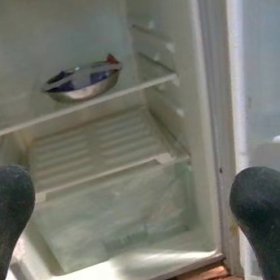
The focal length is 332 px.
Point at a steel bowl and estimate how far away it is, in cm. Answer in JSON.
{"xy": [82, 81], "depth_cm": 61.1}
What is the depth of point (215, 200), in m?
0.662
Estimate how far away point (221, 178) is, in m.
0.597
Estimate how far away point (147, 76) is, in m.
0.704
